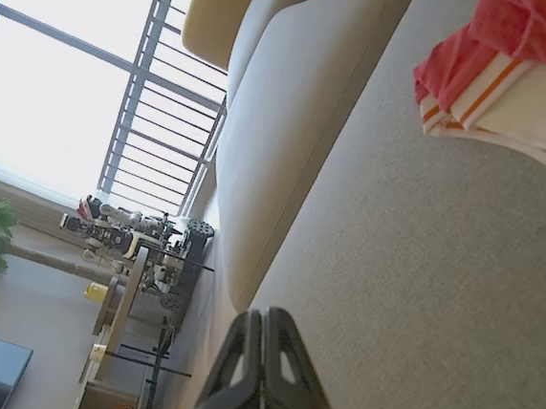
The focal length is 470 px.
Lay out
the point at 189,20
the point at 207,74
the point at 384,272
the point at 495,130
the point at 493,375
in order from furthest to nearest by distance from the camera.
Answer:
the point at 207,74
the point at 189,20
the point at 384,272
the point at 495,130
the point at 493,375

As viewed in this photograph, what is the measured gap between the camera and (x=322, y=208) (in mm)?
406

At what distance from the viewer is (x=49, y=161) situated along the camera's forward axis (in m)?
4.287

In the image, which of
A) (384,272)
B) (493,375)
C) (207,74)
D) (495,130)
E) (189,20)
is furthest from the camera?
(207,74)

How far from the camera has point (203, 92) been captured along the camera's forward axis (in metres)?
4.108

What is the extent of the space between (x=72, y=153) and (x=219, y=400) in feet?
15.070

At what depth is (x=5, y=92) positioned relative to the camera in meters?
4.030

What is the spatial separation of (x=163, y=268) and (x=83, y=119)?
5.568 ft

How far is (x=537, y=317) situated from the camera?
170mm

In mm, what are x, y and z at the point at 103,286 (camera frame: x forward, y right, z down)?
(3357, -1237, 594)

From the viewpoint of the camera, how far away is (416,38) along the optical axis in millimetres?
369

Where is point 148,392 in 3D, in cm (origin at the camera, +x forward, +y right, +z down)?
(290.8, -81.3, 122.2)

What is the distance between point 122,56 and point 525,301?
4190mm

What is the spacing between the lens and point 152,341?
3.366 m

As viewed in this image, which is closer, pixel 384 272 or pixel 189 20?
pixel 384 272

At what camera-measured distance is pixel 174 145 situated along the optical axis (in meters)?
4.280

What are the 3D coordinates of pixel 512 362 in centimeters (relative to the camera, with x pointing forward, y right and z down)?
(17.2, 9.0, 5.9)

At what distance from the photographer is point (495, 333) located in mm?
183

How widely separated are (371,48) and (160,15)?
140.13 inches

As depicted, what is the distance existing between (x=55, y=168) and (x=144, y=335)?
1901 millimetres

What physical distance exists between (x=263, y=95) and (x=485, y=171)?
36.83 inches

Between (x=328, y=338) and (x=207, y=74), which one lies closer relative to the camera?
(x=328, y=338)

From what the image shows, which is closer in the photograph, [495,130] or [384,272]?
[495,130]
